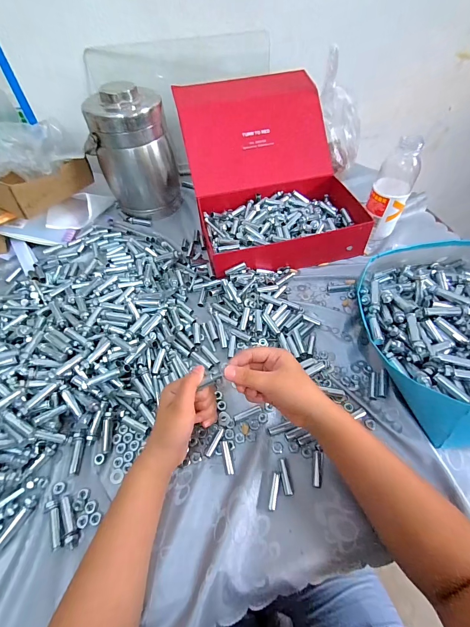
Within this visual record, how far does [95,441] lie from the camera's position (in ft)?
1.264

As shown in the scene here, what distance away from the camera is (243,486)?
34.8 cm

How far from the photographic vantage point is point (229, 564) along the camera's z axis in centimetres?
30.4

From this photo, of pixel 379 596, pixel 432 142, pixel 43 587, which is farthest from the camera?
pixel 432 142

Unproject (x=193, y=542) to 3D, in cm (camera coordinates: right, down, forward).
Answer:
(-4.5, 25.2, 32.0)

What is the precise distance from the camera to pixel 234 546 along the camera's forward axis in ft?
1.028

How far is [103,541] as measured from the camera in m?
0.275

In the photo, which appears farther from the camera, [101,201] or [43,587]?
[101,201]

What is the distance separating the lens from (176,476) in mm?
362

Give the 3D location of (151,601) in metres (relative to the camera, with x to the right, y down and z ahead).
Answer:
(-0.085, 0.296, 0.298)

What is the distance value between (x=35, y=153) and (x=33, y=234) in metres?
0.159

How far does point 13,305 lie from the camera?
494 mm

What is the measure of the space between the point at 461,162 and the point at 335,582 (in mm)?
1383

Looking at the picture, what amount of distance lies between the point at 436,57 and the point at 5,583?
1.361 m

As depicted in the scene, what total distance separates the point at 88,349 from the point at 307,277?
15.46 inches

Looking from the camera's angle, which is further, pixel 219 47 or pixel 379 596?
pixel 219 47

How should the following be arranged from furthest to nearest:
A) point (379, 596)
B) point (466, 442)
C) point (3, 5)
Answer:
point (3, 5) > point (379, 596) > point (466, 442)

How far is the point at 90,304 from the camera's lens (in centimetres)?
47.9

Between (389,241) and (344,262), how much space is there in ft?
0.406

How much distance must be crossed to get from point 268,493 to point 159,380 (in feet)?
0.664

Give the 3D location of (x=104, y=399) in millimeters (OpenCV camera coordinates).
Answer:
(-181, 119, 401)

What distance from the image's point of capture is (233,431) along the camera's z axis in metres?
0.388

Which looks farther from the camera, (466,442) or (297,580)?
(466,442)
